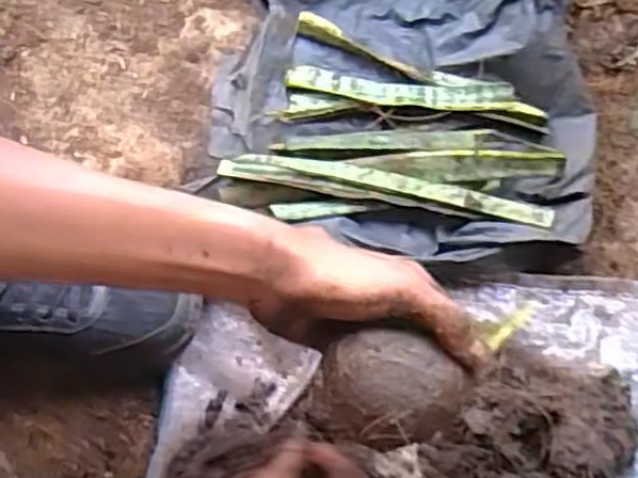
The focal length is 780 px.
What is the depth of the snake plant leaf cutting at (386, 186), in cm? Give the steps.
Edge pixels: (219, 165), (552, 211)
Actual size ~ 24.3 cm
Size in the image = sqrt((552 - 219)**2 + (211 - 165)**2) = 336 px
Depth = focal length * actual size / size in the image = 780 * 24.3 / 336 = 56.4 cm
